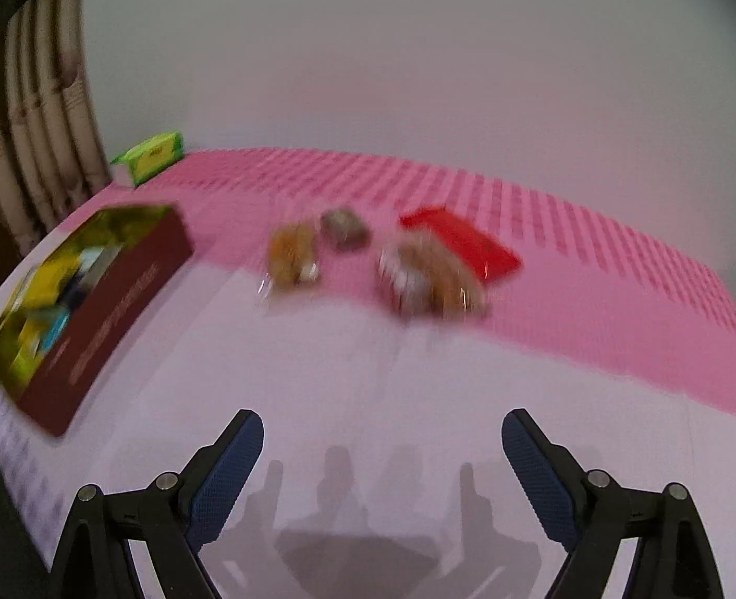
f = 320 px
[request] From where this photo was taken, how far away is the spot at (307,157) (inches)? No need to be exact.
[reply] About 18 inches.
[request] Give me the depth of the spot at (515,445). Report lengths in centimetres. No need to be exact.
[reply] About 9 centimetres.
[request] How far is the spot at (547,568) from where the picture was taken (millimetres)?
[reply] About 99 millimetres.
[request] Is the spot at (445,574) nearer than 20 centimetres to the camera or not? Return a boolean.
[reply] True
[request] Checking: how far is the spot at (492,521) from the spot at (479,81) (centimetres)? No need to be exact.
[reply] About 45 centimetres.
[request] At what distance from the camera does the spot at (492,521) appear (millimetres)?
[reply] About 123 millimetres.
